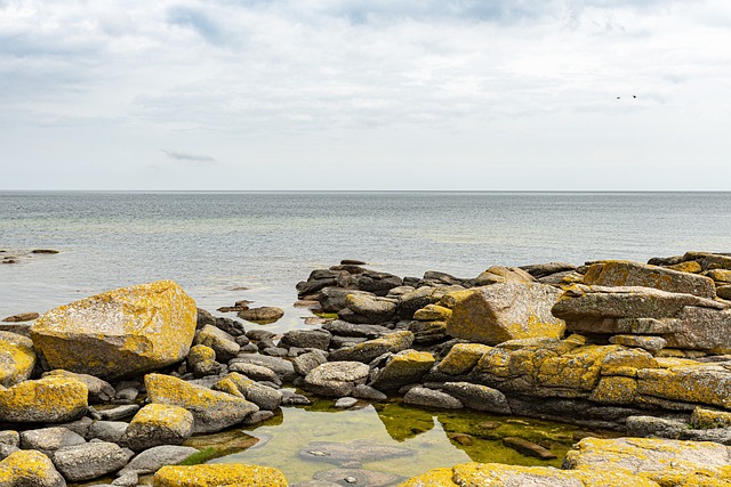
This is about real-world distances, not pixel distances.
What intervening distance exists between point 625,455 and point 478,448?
3.63 meters

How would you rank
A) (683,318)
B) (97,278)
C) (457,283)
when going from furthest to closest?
(97,278) > (457,283) > (683,318)

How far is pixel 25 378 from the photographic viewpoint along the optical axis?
14.7m

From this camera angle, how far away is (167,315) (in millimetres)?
16578

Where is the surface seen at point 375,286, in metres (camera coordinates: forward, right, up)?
(30.58, 0.44, -1.96)

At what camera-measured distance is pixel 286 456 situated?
11.7 meters

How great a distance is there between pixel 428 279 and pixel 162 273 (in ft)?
58.6

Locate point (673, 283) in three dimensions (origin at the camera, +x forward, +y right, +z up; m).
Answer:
(16.44, 7.48, -0.97)

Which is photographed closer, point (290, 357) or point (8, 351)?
point (8, 351)

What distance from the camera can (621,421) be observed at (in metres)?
13.0

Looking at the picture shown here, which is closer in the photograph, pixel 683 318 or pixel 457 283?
pixel 683 318

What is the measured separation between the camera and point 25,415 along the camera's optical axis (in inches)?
499

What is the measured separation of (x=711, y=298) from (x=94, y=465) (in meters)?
13.9

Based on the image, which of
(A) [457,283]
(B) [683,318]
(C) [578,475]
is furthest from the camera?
(A) [457,283]

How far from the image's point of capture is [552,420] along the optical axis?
13.7 metres

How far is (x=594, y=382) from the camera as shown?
13.6 metres

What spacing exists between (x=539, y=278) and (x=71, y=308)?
20857mm

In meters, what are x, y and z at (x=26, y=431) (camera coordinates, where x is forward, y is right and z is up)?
(12.05, -6.04, -3.36)

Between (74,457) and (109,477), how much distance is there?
24.4 inches

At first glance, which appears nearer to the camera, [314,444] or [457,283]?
[314,444]

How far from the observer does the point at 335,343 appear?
2045cm

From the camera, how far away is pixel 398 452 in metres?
11.9

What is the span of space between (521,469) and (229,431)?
671cm
